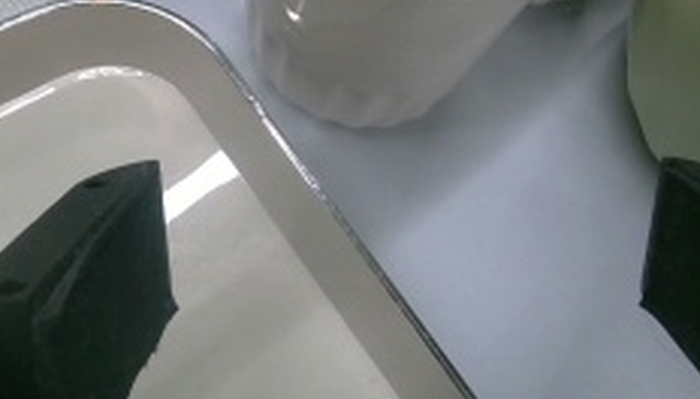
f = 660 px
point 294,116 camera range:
17.0cm
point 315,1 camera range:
12.4cm
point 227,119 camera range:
15.2cm
